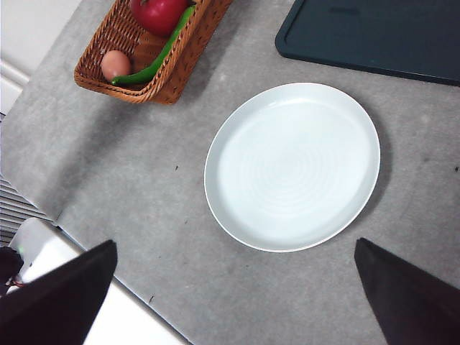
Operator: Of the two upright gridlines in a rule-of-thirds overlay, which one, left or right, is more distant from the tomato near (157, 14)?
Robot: right
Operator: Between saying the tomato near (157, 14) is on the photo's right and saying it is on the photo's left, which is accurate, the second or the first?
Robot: the second
